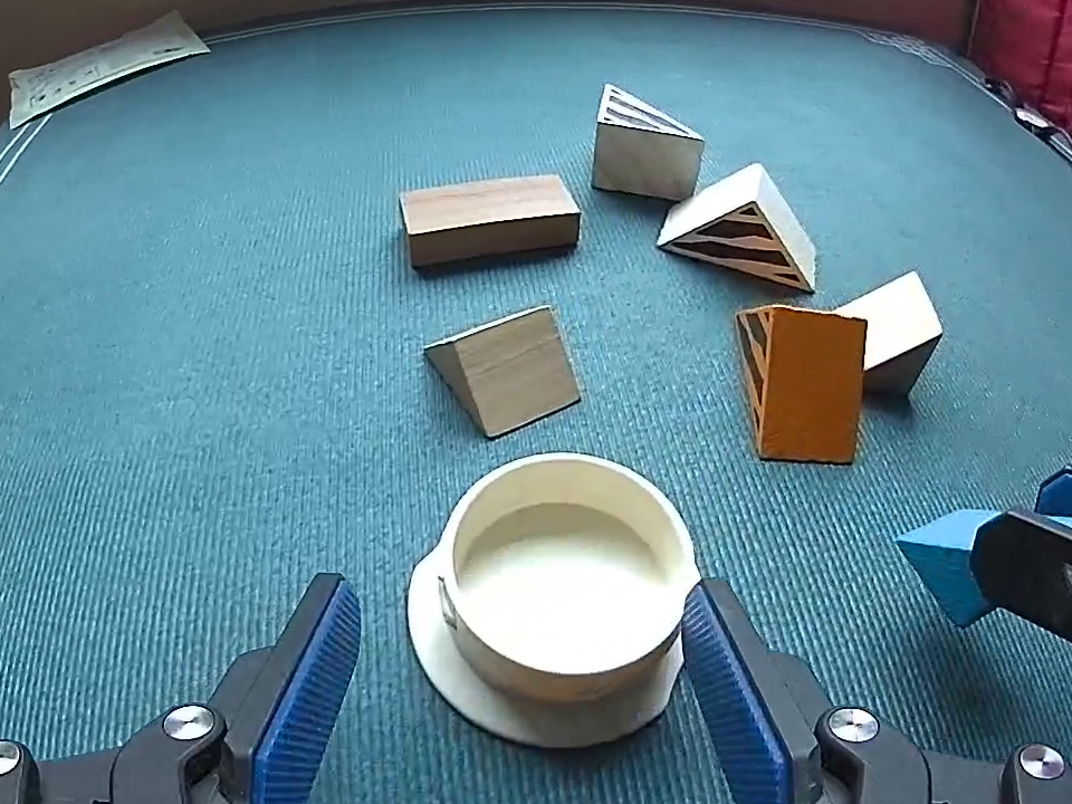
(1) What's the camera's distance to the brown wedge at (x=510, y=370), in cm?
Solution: 18.0 centimeters.
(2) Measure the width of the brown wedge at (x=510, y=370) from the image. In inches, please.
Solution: It measures about 1.3 inches.
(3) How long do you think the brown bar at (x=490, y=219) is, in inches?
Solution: About 2.4 inches.
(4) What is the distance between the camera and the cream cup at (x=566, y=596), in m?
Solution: I'd estimate 0.137 meters.
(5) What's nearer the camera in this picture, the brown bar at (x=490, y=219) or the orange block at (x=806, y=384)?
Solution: Looks like the orange block.
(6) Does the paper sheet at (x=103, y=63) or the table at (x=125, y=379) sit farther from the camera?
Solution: The farther one is the paper sheet.
